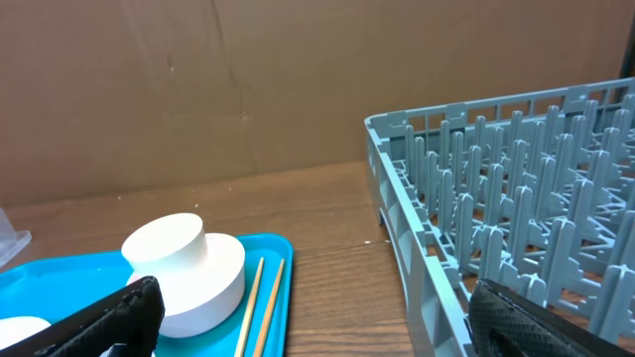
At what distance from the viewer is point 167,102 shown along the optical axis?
584 millimetres

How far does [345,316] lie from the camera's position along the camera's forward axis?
30.6cm

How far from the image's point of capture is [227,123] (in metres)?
0.60

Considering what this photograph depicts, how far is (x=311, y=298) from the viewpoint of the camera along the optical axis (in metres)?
0.33

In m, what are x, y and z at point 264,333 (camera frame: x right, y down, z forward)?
(-0.046, 0.143, 0.293)

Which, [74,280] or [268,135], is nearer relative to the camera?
[74,280]

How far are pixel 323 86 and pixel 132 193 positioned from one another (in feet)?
1.47

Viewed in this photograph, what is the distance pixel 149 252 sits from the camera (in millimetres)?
292

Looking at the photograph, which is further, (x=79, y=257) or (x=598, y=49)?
(x=598, y=49)

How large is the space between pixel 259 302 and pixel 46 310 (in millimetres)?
263

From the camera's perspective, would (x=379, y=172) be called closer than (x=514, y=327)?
No

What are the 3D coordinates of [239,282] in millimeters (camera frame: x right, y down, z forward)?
(-74, 104, 317)

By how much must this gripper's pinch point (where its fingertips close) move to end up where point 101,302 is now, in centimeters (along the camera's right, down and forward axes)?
(-4.9, -0.6, -2.1)

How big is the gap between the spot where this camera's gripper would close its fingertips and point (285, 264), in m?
0.29

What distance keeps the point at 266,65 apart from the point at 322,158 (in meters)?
0.20

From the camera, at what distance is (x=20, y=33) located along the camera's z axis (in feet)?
1.75

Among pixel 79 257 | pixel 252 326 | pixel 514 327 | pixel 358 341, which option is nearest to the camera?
pixel 514 327

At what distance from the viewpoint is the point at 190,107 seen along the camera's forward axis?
58.8cm

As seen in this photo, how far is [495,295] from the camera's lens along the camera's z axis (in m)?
0.08

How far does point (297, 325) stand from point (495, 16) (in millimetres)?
551

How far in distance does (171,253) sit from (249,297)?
0.10 meters

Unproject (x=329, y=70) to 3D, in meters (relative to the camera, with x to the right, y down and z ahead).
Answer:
(0.026, -0.184, 0.557)

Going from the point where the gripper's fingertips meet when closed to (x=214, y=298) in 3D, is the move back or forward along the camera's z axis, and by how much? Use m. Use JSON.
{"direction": "forward", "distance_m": 0.194}

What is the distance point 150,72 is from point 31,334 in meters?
0.42

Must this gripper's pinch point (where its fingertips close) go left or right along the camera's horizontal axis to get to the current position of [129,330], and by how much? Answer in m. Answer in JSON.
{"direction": "left", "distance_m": 0.046}

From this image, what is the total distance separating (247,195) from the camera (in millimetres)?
568

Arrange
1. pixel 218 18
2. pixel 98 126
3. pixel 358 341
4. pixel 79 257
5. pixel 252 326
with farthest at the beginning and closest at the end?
pixel 98 126, pixel 218 18, pixel 79 257, pixel 252 326, pixel 358 341
